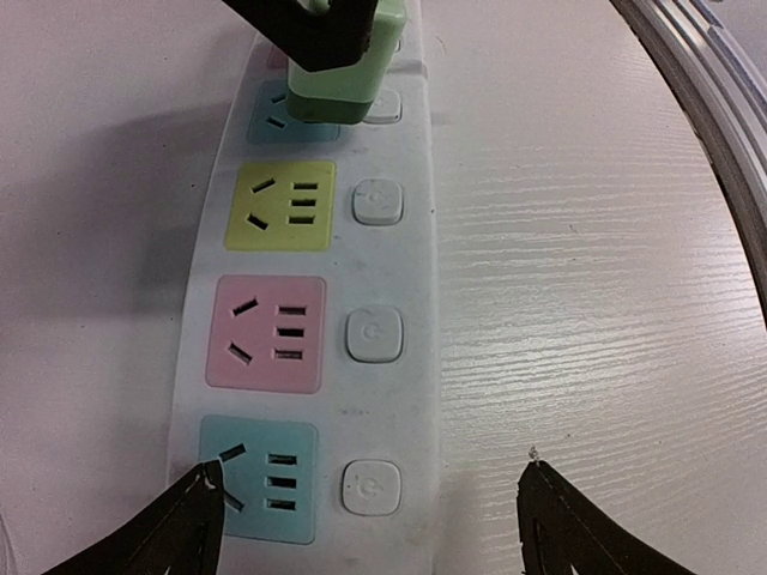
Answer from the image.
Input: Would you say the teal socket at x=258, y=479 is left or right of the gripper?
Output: left
